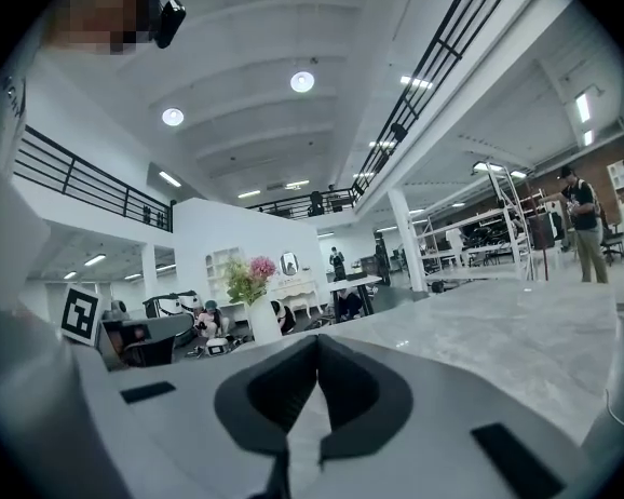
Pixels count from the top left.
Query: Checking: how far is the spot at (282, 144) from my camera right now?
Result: 5.50 meters
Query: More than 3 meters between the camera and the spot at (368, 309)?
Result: nope
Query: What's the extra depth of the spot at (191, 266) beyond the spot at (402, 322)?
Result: 3.08 meters
